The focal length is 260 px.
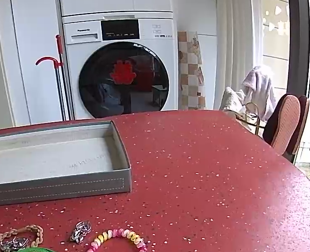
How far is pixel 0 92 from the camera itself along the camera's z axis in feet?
3.340

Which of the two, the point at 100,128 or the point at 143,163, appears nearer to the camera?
the point at 143,163

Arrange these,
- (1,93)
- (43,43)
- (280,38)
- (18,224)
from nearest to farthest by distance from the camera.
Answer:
(18,224), (1,93), (43,43), (280,38)

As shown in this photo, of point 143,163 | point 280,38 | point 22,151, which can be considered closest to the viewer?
point 143,163

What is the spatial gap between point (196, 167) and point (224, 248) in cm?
18.2

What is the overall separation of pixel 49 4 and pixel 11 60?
379mm

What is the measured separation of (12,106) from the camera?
1087 millimetres

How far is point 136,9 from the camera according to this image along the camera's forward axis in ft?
4.271

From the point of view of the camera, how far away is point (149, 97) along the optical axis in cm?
148.5

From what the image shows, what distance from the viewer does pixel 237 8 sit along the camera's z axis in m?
1.168

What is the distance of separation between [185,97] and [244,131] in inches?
39.54

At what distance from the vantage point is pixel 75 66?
1332 millimetres

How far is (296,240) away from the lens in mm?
267

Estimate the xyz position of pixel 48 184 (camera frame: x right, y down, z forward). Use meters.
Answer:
(-0.140, 0.075, 0.313)

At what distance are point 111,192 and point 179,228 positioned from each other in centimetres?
11.1

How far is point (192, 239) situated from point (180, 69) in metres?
1.349

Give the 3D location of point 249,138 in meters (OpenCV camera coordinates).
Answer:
(0.215, 0.017, 0.557)

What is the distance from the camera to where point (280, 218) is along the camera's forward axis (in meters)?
0.307

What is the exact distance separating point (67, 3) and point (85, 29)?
17.7cm

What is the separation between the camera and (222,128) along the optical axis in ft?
1.994

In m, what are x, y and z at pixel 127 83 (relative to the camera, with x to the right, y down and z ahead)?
(-0.144, -0.239, 1.429)

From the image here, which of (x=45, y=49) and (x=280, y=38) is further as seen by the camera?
(x=280, y=38)

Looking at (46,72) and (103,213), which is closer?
(103,213)
